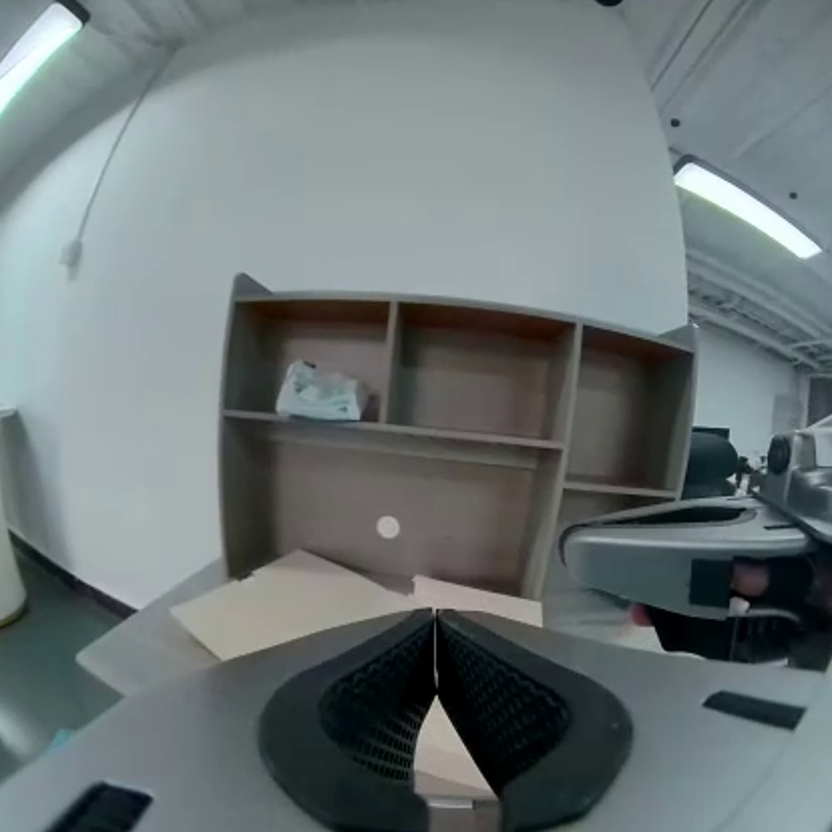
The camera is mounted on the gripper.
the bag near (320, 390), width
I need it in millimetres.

134 millimetres

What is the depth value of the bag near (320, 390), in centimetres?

48.6 centimetres

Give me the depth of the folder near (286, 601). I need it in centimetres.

47.7 centimetres

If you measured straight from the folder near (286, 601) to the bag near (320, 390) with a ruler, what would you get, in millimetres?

374 millimetres

